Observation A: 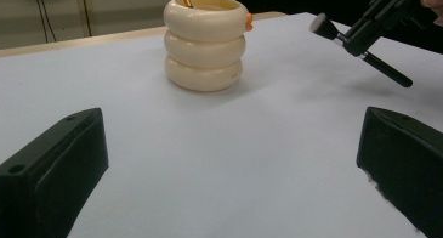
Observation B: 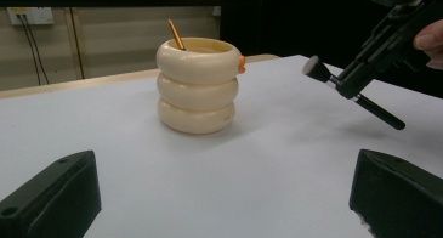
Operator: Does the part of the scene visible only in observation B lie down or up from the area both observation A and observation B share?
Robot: up
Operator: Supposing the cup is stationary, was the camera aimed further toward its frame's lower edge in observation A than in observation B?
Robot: yes
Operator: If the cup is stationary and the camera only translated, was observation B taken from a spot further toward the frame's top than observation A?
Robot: yes
